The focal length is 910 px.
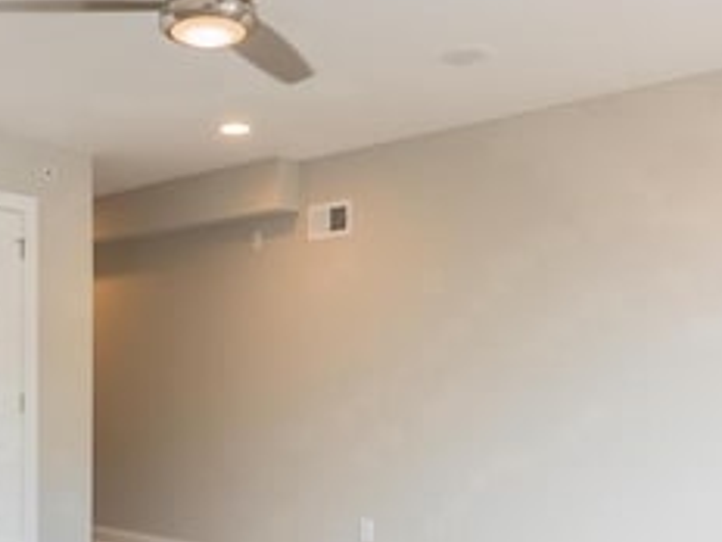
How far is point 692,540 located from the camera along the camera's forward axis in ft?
14.0

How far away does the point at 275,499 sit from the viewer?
5.66m

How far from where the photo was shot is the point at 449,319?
509 cm

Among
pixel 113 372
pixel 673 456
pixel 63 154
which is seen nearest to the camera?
pixel 673 456

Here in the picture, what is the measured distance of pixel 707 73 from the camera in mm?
4438

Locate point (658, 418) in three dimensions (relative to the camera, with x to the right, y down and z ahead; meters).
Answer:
(1.34, 0.70, 4.41)

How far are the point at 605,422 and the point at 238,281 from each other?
2574 mm

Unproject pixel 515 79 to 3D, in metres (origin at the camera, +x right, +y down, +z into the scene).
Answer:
(0.66, -0.86, 4.42)

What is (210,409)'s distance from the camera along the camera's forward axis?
606 cm

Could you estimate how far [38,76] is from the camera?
396 cm

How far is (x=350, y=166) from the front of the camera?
559 cm

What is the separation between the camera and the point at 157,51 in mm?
3750

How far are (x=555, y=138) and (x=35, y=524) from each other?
344cm

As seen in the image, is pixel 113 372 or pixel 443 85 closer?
pixel 443 85

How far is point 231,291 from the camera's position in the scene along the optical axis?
606 cm

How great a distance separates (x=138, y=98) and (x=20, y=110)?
641 mm

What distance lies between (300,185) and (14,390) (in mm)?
2165

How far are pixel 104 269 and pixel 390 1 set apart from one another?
412 centimetres

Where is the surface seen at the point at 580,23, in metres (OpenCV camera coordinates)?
(0.80, -0.93, 3.77)

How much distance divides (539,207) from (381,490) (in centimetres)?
180

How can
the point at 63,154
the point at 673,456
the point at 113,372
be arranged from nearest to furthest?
1. the point at 673,456
2. the point at 63,154
3. the point at 113,372

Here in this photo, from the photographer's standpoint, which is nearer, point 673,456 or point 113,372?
point 673,456
